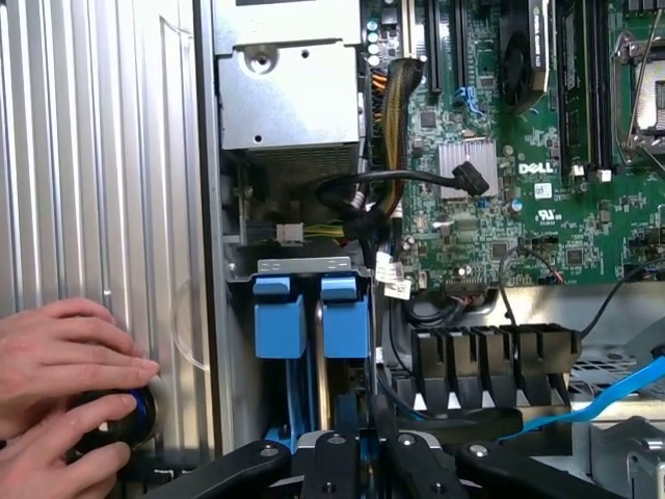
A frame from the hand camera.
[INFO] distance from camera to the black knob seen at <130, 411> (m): 0.32
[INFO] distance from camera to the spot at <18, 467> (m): 0.27
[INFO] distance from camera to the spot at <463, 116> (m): 0.33
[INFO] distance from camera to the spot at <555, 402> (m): 0.24
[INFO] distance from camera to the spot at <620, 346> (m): 0.34
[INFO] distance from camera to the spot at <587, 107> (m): 0.29
